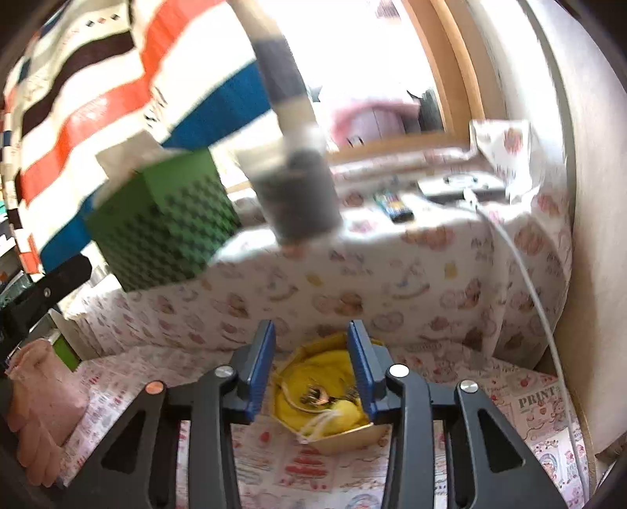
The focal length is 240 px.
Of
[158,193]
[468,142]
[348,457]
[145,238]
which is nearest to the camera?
[348,457]

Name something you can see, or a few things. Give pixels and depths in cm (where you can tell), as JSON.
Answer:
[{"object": "shelf", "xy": [392, 282], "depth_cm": 21.2}, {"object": "checked box", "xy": [165, 219], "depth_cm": 20.3}, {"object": "low table", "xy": [529, 411]}, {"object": "tub", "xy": [298, 195], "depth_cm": 21.6}]

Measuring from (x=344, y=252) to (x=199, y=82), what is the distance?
242 mm

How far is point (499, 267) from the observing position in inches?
6.80

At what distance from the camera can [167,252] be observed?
22.4 cm

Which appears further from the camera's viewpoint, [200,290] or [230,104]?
[200,290]

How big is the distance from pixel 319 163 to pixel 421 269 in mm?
135

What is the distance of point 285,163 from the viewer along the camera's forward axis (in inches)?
7.80

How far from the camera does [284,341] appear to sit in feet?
0.96

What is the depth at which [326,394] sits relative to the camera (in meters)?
0.21

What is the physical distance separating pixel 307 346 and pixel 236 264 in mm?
118

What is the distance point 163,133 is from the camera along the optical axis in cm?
28.6

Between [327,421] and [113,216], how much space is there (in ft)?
1.00

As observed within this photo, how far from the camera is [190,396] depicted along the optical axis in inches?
2.55

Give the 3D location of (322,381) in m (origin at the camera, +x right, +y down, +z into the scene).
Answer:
(0.011, 0.122, 0.229)

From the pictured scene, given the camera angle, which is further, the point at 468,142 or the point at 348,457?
the point at 468,142

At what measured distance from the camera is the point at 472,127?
0.22 metres

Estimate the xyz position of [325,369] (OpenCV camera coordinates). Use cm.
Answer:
(1.5, 11.2, 24.1)
